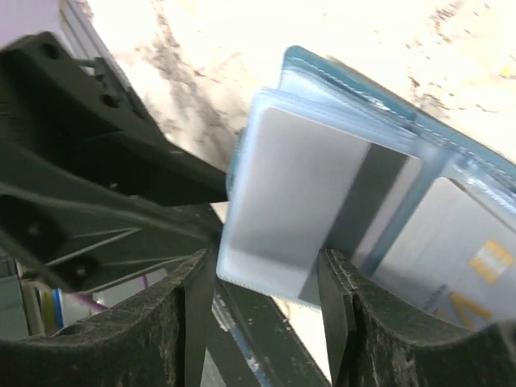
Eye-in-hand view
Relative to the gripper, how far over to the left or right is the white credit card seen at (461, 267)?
61 millimetres right

